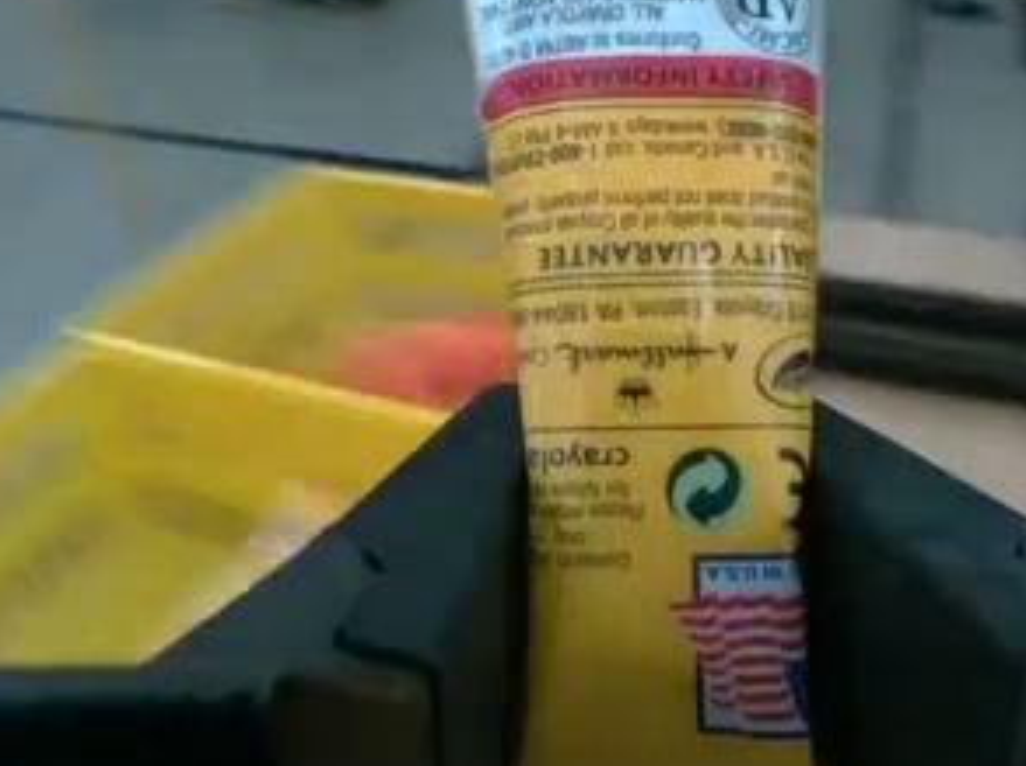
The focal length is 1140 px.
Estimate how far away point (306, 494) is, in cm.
27.9
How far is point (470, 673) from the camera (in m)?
0.070
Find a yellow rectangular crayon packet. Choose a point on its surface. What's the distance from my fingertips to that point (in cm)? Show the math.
Where the fingertips would meet: pixel (643, 423), depth ≈ 11.0 cm
Yellow rectangular crayon packet: pixel (642, 145), depth ≈ 8.7 cm
Forward = object depth - fingertip depth = 8.7 - 11.0 = -2.3 cm
Right of the fingertips ≈ -0.2 cm
Down from the fingertips ≈ -2.5 cm
Total distance = √(forward² + right² + down²) = √((-2.3)² + (-0.2)² + (-2.5)²) = 3.4 cm
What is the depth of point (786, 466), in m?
0.087
